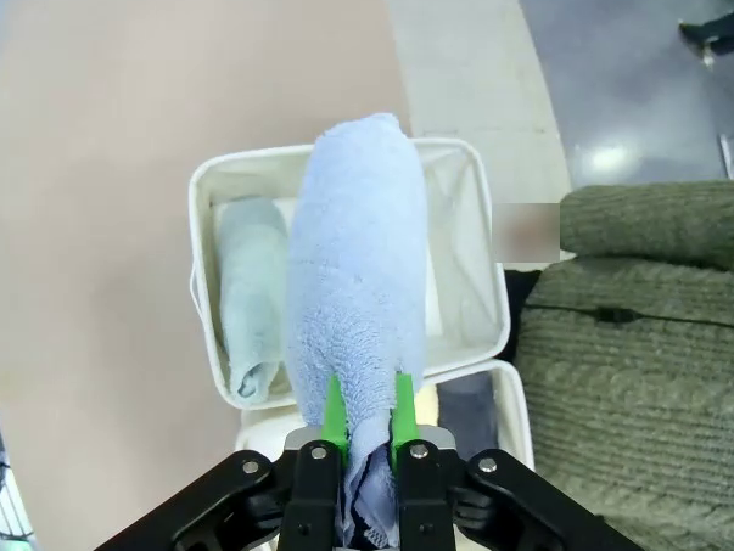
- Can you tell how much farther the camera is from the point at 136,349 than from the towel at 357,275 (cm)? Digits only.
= 29.5
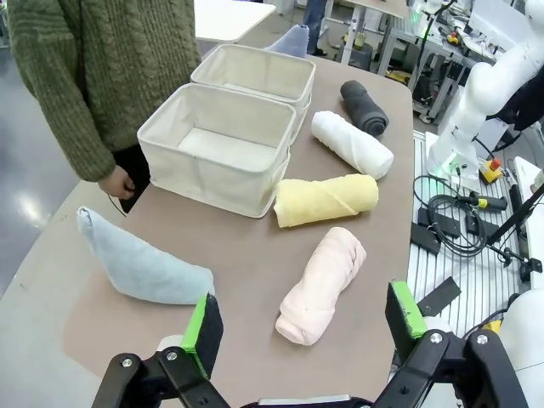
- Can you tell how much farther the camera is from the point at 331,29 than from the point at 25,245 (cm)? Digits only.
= 223.3
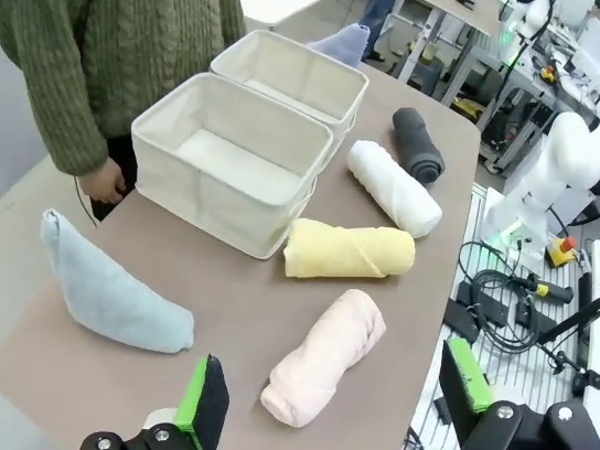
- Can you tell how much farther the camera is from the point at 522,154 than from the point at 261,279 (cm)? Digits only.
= 188.6
